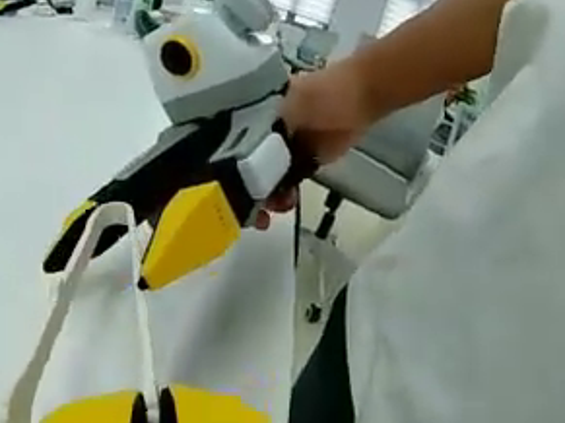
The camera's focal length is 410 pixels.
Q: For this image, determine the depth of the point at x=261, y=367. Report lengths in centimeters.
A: 22.6 centimeters
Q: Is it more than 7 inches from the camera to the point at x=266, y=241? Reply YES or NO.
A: YES
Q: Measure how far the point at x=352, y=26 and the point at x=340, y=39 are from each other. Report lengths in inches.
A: 11.6 inches
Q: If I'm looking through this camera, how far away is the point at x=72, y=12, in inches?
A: 49.1 inches
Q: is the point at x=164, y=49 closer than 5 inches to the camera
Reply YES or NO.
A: NO
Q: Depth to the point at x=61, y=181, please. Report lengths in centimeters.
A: 30.2 centimeters
